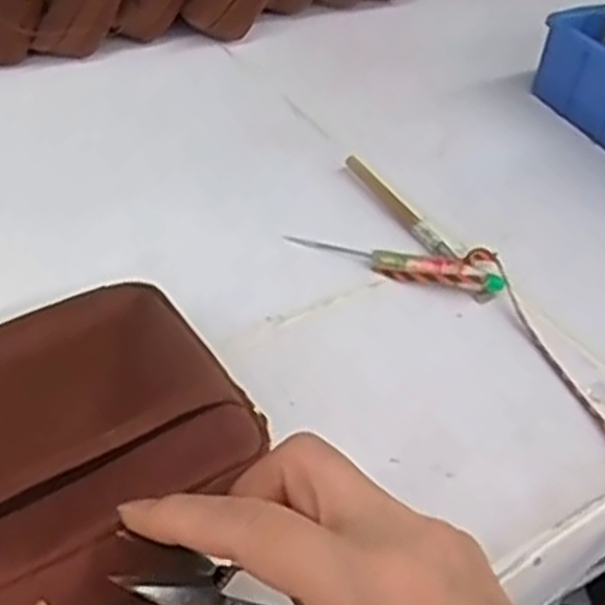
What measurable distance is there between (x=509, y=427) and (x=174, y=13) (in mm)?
402

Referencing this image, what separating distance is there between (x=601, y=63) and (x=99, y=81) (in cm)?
35.2

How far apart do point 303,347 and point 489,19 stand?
18.91 inches

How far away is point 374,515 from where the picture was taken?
263 mm

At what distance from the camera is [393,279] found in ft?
1.614

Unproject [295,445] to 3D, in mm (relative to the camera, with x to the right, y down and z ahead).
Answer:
(-3, 45, 285)

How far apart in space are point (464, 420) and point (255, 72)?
33.1 centimetres

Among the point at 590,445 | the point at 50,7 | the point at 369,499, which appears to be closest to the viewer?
the point at 369,499

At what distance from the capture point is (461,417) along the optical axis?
43.3 centimetres

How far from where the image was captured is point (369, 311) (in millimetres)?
475

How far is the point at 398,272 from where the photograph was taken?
1.614 ft

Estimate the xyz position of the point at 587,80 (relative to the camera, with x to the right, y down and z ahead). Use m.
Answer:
(0.200, -0.157, 0.627)

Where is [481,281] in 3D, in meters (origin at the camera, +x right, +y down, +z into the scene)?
(0.095, -0.012, 0.485)

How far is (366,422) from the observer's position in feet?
1.381

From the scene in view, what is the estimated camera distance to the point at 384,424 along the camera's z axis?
422mm

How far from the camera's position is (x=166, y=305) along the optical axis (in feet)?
1.244

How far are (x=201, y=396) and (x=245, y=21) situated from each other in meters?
0.414

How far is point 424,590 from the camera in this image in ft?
0.798

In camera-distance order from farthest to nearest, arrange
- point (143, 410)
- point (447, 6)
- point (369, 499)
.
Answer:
point (447, 6) → point (143, 410) → point (369, 499)

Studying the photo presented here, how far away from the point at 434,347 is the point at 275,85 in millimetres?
263

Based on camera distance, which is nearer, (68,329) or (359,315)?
(68,329)

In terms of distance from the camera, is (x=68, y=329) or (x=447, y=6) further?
(x=447, y=6)

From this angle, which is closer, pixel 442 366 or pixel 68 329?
pixel 68 329
